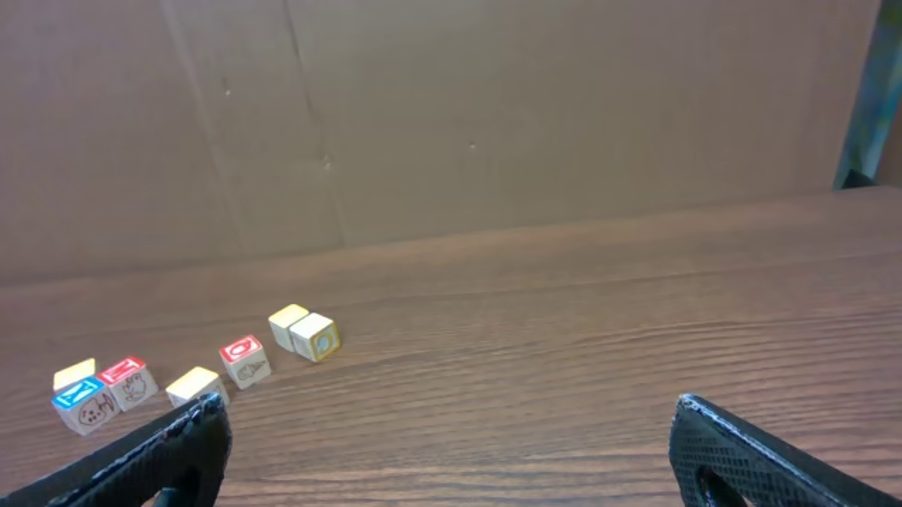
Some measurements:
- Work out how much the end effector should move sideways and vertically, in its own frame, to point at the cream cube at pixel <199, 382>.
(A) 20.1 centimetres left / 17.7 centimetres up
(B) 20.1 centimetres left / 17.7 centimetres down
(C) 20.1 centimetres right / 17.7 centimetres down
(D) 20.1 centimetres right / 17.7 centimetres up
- B
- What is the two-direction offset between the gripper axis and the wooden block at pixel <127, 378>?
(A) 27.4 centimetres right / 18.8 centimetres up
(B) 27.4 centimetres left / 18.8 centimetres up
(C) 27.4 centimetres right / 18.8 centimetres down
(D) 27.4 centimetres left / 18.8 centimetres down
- D
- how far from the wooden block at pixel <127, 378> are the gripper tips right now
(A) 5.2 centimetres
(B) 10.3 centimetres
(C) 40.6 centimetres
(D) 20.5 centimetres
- C
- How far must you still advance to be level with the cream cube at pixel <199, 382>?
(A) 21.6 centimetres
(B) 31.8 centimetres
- A
